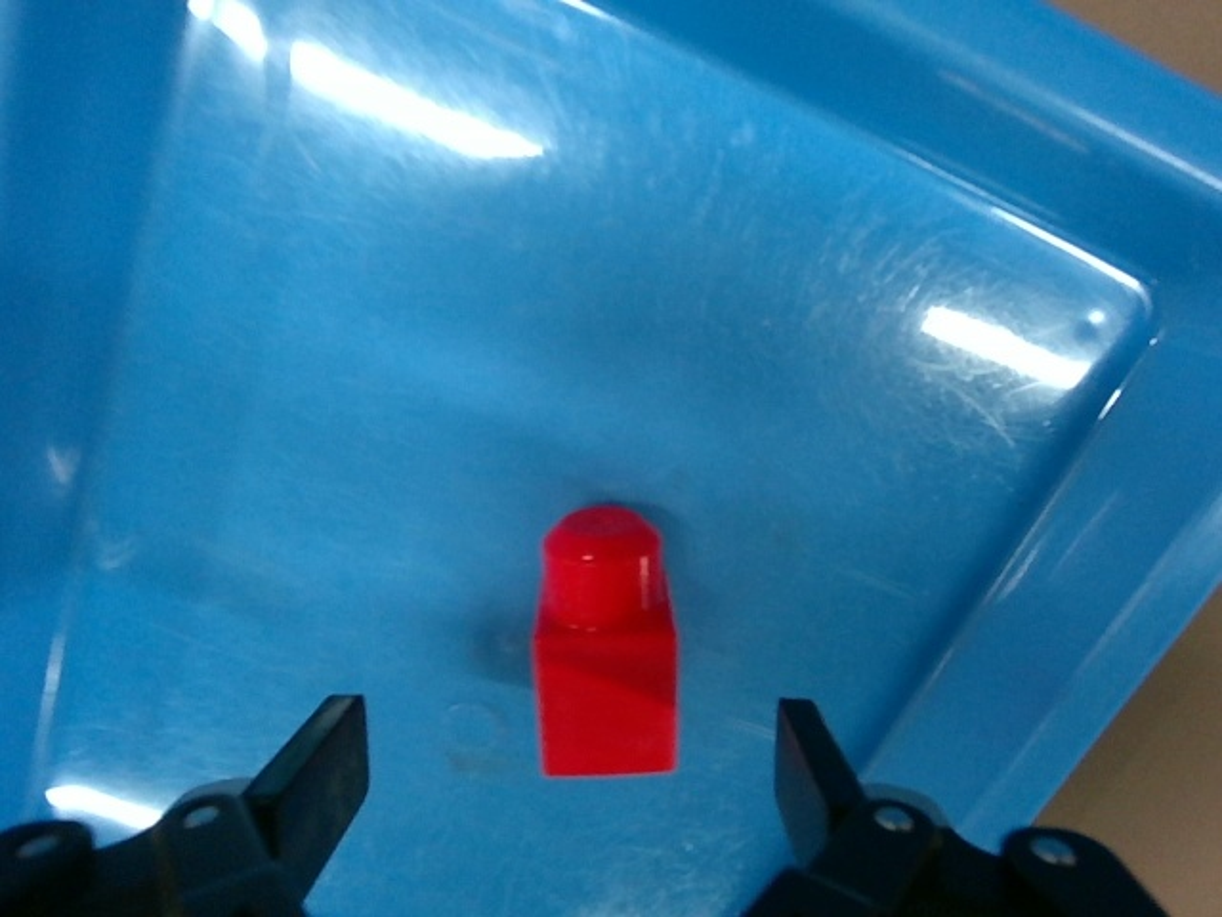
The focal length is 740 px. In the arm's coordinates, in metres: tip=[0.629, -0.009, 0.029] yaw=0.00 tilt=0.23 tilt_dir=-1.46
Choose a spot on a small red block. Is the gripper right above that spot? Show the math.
Small red block: at (606, 650)
Where the gripper would land: (570, 746)
Error right in the picture ≈ 0.008 m
Error up in the picture ≈ 0.027 m
Picture right, in the arm's axes = (cos(yaw), sin(yaw)) = (cos(0.00), sin(0.00)) = (1.000, 0.000)
Picture up, in the arm's axes = (-sin(yaw), cos(yaw)) = (0.000, 1.000)
Move = error right × picture right + error up × picture up = 0.008 × (1.000, 0.000) + 0.027 × (0.000, 1.000) = (0.008, 0.027) m
Target = tip + move = (0.629, -0.009) + (0.008, 0.027) = (0.637, 0.018) m
Distance to move = √(0.008² + 0.027²) = 0.028 m
Lined up (within 0.02 m)? 0.028 ≥ 0.02, so no
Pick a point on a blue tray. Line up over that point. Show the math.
Blue tray: at (344, 344)
Where the gripper would land: (570, 746)
Error right in the picture ≈ -0.048 m
Error up in the picture ≈ 0.086 m
Picture right, in the arm's axes = (cos(yaw), sin(yaw)) = (cos(0.00), sin(0.00)) = (1.000, 0.000)
Picture up, in the arm's axes = (-sin(yaw), cos(yaw)) = (0.000, 1.000)
Move = error right × picture right + error up × picture up = -0.048 × (1.000, 0.000) + 0.086 × (0.000, 1.000) = (-0.048, 0.086) m
Target = tip + move = (0.629, -0.009) + (-0.048, 0.086) = (0.581, 0.077) m
Distance to move = √((-0.048)² + 0.086²) = 0.098 m
Lined up to begin with (within 0.02 m)? 0.098 ≥ 0.02, so no
